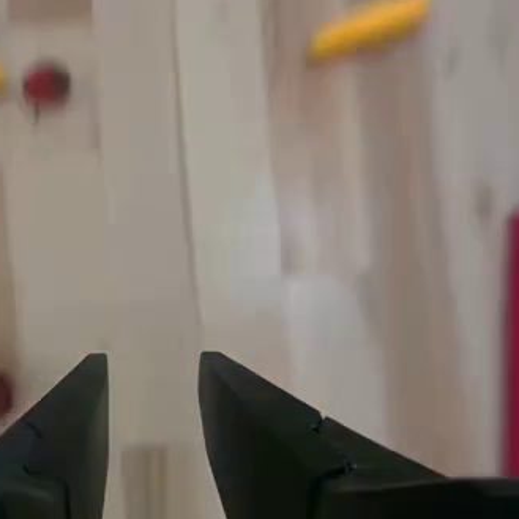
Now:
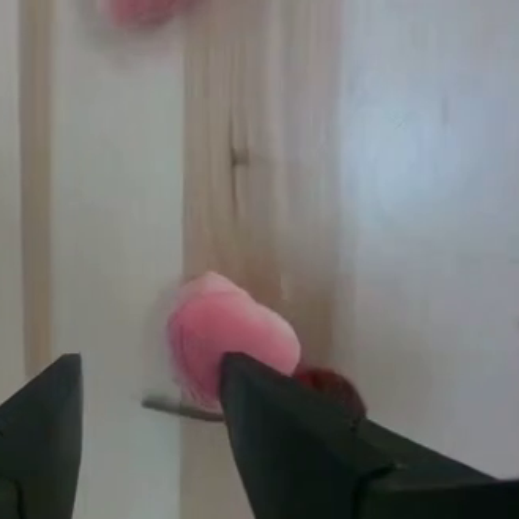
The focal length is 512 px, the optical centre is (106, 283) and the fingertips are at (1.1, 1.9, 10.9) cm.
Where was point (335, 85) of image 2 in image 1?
[8, 239]
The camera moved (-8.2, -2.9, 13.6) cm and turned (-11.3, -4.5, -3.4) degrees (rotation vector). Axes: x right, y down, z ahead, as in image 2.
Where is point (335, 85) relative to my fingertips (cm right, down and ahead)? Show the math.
Match in image 1: (8, 239)
Lens distortion: small
With the camera's turn undone = (8, 239) rotated by (11.3, 4.5, 3.4) degrees = (52, 131)
Shift in x = 52 - 335 = -283 px
Pixels from centre = 52 - 106 = -54 px
Depth = (focal length * move right - pixels from centre * move ahead) / shift = (512 * (-8.2) - (-54) * 13.6) / (-283) = (-4198.4 - (-734.4)) / (-283) = -3464 / (-283) = 12.2 cm
Right of the camera = (x - centre x) * depth / focal length = (335 - 106) * 12.2 / 512 = 5.5 cm
Down from the camera = (y - centre y) * depth / focal length = (85 - 283) * 12.2 / 512 = -4.7 cm
From the fingertips = (right, down, depth) - fingertips = (5.5, -4.7, 12.2) - (1.1, 1.9, 10.9) = (4.4, -6.6, 1.3) cm
Between the fingers? no
